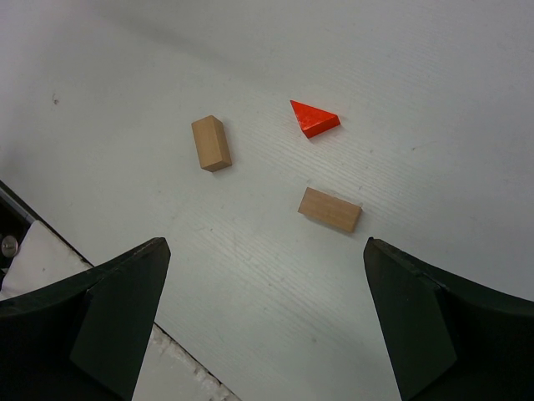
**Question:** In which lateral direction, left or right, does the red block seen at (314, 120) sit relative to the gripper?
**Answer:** Right.

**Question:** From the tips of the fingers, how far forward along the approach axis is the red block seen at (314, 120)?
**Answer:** 0.165 metres.

